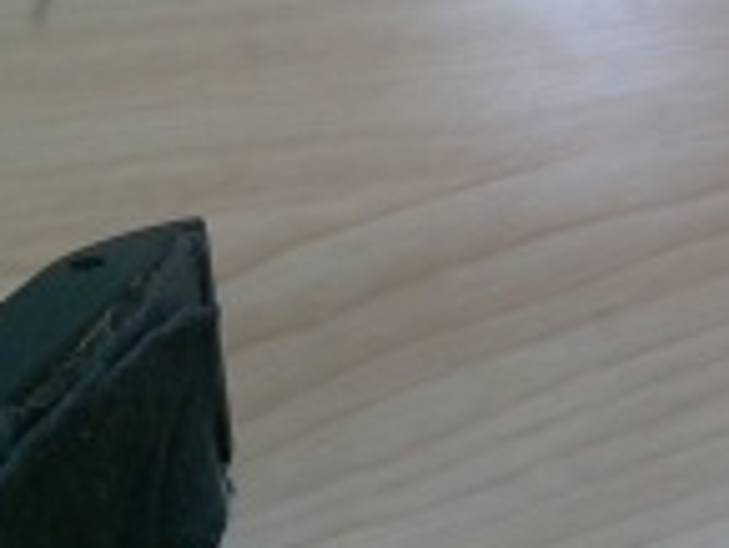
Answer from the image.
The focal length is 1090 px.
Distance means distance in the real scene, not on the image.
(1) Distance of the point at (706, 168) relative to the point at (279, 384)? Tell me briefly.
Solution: Around 7.0 cm, point to point.
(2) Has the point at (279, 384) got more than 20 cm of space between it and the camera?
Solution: No
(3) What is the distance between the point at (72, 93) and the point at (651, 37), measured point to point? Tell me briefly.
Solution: Straight line: 9.3 cm.
